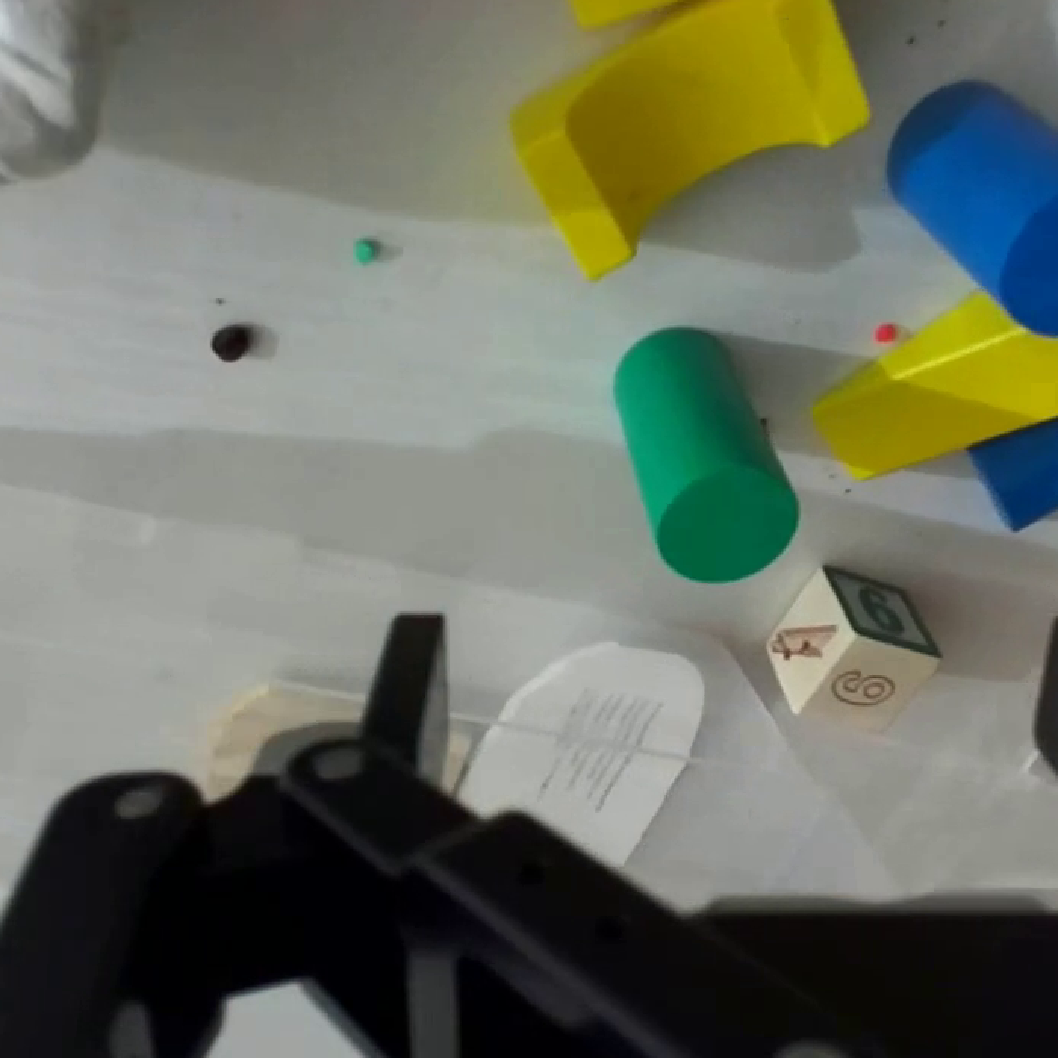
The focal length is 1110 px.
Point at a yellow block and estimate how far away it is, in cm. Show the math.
Position in the image: (977, 379)
Endpoints: (933, 323), (974, 444)
Size in pixels = sqrt((974 - 933)**2 + (444 - 323)**2) = 128 px
Actual size ~ 3.1 cm
Depth = focal length * actual size / size in pixels = 1110 * 3.1 / 128 = 26.9 cm
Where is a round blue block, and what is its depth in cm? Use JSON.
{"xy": [1049, 224], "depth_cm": 18.6}
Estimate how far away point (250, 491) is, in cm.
27.0
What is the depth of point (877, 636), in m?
0.282
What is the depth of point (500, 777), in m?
0.322
